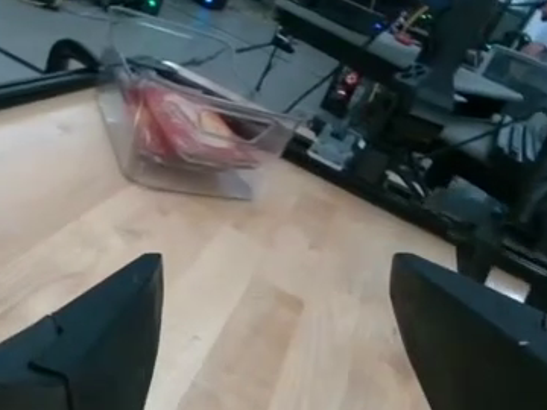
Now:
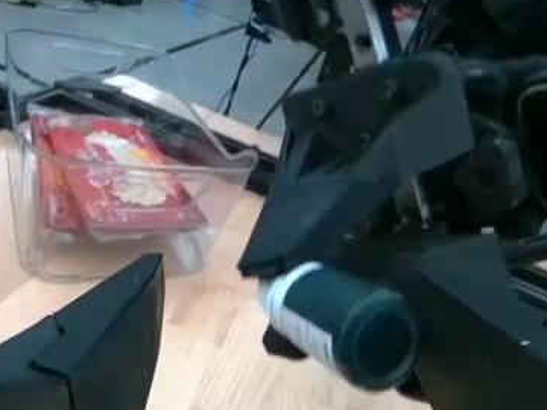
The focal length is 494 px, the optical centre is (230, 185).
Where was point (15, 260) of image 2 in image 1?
[118, 172]
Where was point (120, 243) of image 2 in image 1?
[194, 170]
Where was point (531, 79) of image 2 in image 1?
moved
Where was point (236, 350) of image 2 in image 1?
[280, 251]
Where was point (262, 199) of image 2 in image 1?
[292, 165]
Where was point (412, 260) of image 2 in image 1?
on the gripper
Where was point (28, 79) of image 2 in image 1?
[116, 49]
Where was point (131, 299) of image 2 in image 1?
on the gripper
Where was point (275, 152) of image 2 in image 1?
[301, 134]
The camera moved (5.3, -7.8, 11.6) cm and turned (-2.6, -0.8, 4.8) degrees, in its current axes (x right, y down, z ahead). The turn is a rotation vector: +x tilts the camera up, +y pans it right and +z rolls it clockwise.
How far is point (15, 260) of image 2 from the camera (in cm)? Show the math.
Match in image 1: (118, 172)
Lens distortion: small
Corrected for the turn = (118, 172) rotated by (2.6, 0.8, -4.8) degrees = (123, 159)
Disparity in x = 123 - 15 = 108 px
Pixels from centre = 123 - 230 = -107 px
Depth = (focal length × move right - pixels from centre × move ahead) / disparity = (494 × 5.3 - (-107) × 11.6) / 108 = (2618.2 - (-1241.2)) / 108 = 3859.4 / 108 = 35.7 cm
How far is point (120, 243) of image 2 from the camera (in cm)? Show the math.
Match in image 1: (194, 170)
Lens distortion: small
Corrected for the turn = (194, 170) rotated by (2.6, 0.8, -4.8) degrees = (199, 150)
Disparity in y = 150 - 243 = -93 px
Pixels from centre = 150 - 185 = -35 px
Depth = (focal length × move down - pixels from centre × move ahead) / disparity = (494 × (-7.8) - (-35) × 11.6) / (-93) = (-3853.2 - (-406)) / (-93) = -3447.2 / (-93) = 37.1 cm
